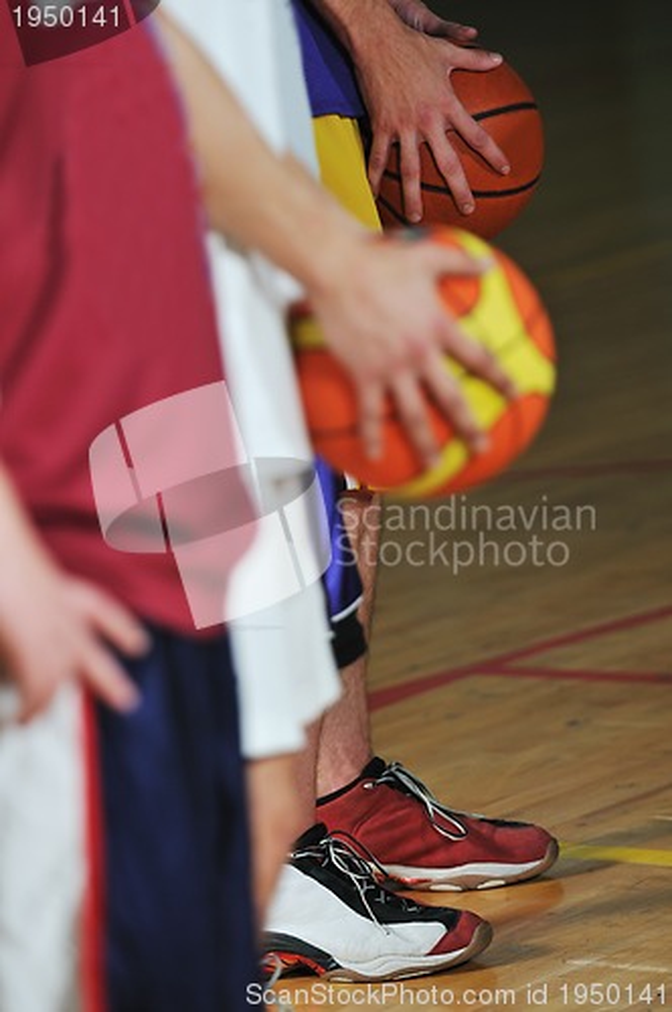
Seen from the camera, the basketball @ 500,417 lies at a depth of 312.2 centimetres.
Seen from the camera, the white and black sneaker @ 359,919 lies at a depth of 425.2 centimetres.
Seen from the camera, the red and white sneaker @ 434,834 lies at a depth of 454.7 centimetres.
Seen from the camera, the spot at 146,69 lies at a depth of 297.4 centimetres.
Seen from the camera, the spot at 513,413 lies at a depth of 313.4 centimetres.
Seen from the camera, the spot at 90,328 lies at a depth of 288.2 centimetres.
